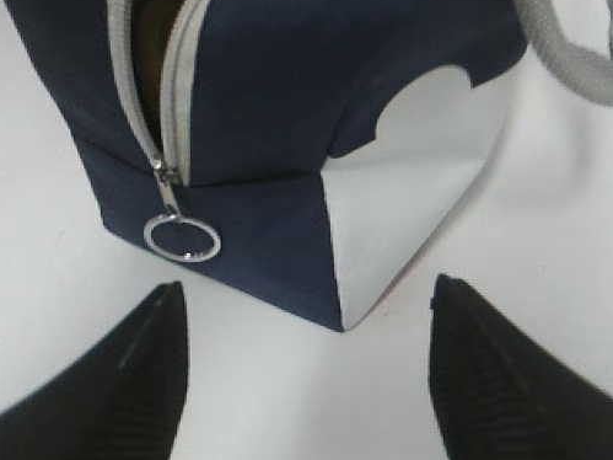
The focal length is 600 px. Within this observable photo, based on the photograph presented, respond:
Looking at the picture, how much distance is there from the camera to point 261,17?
15.2 centimetres

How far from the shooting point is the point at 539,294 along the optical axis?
0.29 m

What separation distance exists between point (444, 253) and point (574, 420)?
0.24 metres

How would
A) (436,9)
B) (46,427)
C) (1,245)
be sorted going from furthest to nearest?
(1,245) → (436,9) → (46,427)

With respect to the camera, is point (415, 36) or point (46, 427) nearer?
point (46, 427)

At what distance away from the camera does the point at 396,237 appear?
0.27 meters

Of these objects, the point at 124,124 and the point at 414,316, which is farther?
the point at 414,316

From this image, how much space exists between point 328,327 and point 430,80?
135 mm

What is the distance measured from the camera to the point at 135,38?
0.18 m

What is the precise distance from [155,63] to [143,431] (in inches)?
4.56

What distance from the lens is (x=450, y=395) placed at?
0.356ft

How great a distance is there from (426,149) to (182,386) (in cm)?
15.2

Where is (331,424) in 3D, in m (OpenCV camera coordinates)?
(0.011, 0.084, 0.269)

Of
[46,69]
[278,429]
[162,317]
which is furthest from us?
[278,429]

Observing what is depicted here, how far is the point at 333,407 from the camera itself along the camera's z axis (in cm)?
27.3

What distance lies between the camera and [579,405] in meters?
0.08

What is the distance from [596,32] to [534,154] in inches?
4.87

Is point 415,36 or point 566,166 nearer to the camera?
point 415,36

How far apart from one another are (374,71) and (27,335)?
0.23 meters

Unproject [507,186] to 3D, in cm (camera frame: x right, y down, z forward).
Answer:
(11.1, -2.4, 33.2)

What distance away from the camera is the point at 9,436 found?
7.2 centimetres

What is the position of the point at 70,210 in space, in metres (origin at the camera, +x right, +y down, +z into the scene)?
(-0.133, -0.011, 0.344)

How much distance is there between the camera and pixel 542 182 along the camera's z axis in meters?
0.33
